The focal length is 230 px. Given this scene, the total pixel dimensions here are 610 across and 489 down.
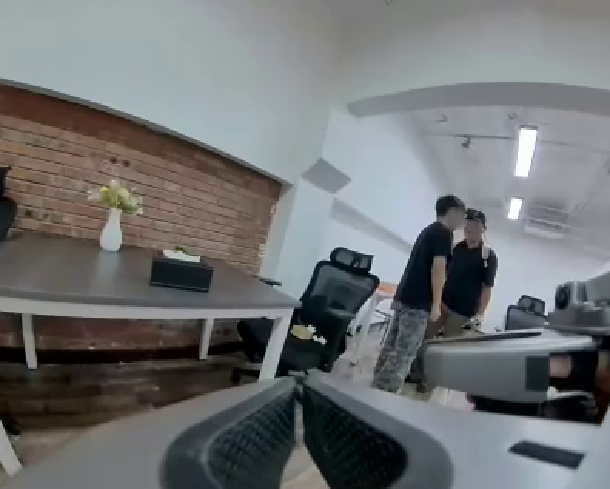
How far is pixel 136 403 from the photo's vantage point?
869 millimetres

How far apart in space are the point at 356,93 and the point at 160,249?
5.729ft

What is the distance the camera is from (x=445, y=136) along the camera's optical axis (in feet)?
9.993

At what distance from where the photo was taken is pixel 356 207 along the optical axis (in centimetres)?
232.8

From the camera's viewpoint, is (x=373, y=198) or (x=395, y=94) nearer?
(x=395, y=94)

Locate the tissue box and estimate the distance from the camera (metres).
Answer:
(180, 273), 0.719 metres

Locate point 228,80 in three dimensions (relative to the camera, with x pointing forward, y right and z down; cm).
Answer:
(123.0, -44.8, -99.5)

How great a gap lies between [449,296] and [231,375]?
202.2 cm

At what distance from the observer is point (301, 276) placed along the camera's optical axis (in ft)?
6.125

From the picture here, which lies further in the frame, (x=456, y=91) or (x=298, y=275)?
(x=298, y=275)

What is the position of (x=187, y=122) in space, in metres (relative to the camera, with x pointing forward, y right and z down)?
(1.124, -0.632, -0.676)

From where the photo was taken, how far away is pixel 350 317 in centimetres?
111.8

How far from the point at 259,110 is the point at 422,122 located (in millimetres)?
2618

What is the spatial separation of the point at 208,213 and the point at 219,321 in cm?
79.1

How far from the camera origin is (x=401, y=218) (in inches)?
124.44

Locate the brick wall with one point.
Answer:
[36, 151]

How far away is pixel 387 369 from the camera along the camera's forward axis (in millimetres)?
1563

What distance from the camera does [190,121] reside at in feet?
3.719
